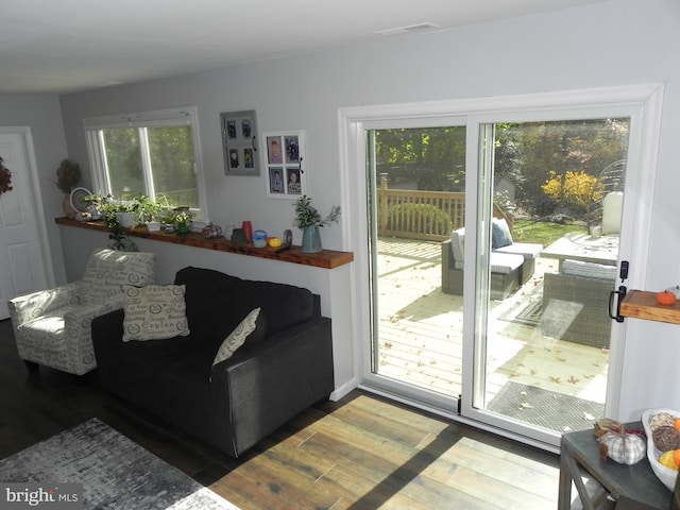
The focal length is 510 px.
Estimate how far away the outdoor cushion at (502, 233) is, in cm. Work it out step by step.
Opposite edges: (495, 217), (495, 249)
True span ≈ 18.7 cm
Span in pixels = 249 − 217 = 32 px
Distance = focal length × true span / span in pixels = 510 × 18.7 / 32 = 298.0 cm
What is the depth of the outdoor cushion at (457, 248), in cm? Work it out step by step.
Opposite edges: (458, 228), (457, 268)
True span ≈ 24.5 cm
Span in pixels = √((458 − 457)² + (268 − 228)²) = 40 px
Distance = focal length × true span / span in pixels = 510 × 24.5 / 40 = 312.4 cm
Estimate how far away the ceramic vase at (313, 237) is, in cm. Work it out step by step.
Opposite edges: (311, 225), (311, 253)
True span ≈ 19.1 cm
Span in pixels = 253 − 225 = 28 px
Distance = focal length × true span / span in pixels = 510 × 19.1 / 28 = 347.9 cm
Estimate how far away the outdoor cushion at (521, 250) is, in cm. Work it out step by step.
Opposite edges: (494, 249), (541, 252)
True span ≈ 26.6 cm
Span in pixels = √((541 − 494)² + (252 − 249)²) = 47 px
Distance = focal length × true span / span in pixels = 510 × 26.6 / 47 = 288.6 cm
